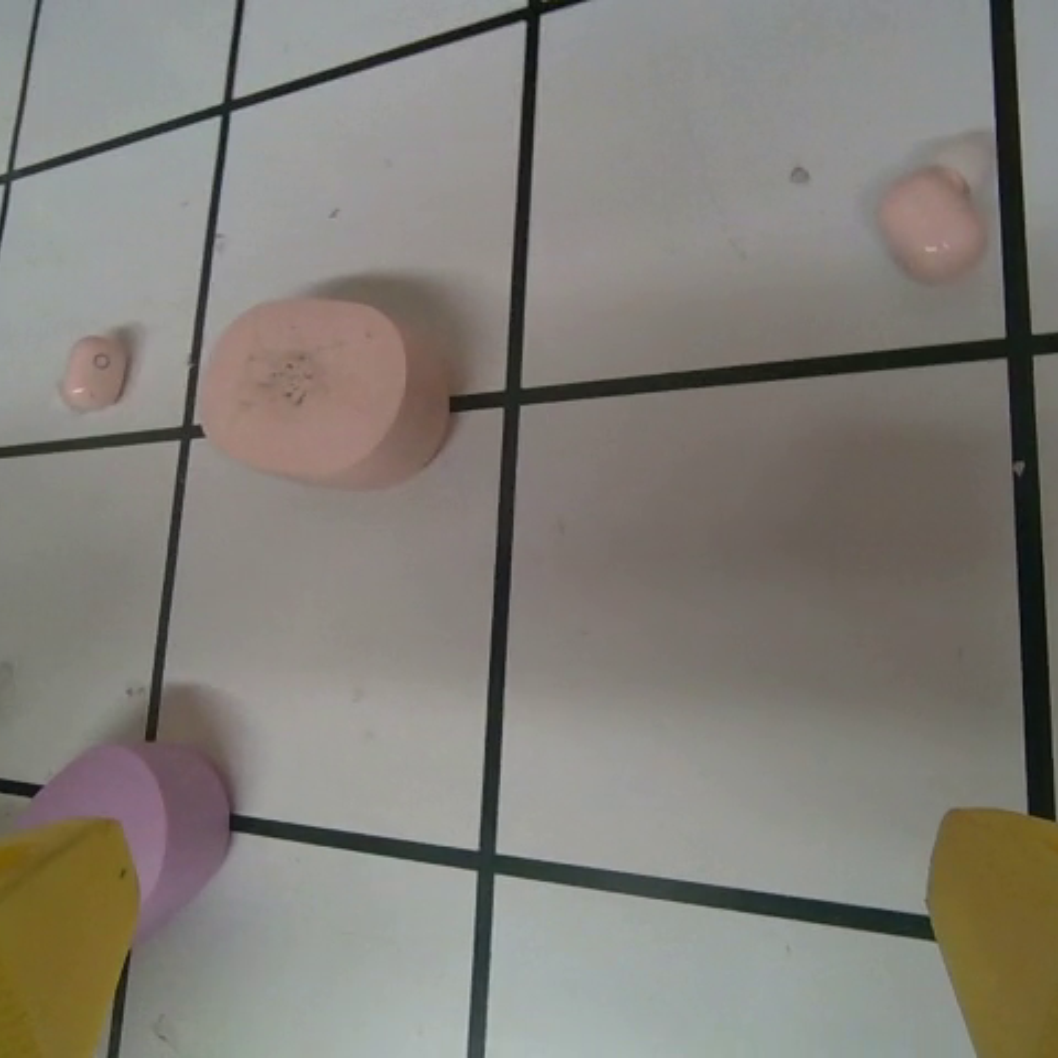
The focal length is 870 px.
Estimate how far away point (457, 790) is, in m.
0.185
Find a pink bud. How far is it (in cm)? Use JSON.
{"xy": [929, 221], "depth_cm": 15.3}
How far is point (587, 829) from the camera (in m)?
0.171
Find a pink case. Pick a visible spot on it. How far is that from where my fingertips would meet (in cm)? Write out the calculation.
Where the fingertips would meet: pixel (530, 859), depth ≈ 9.3 cm
Pink case: pixel (325, 391), depth ≈ 18.5 cm
Forward = object depth - fingertip depth = 18.5 - 9.3 = 9.2 cm
Right of the fingertips ≈ -4.2 cm
Down from the fingertips ≈ -6.6 cm
Straight-line distance = √(forward² + right² + down²) = √(9.2² + (-4.2)² + (-6.6)²) = 12.1 cm
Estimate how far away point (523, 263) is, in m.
0.201
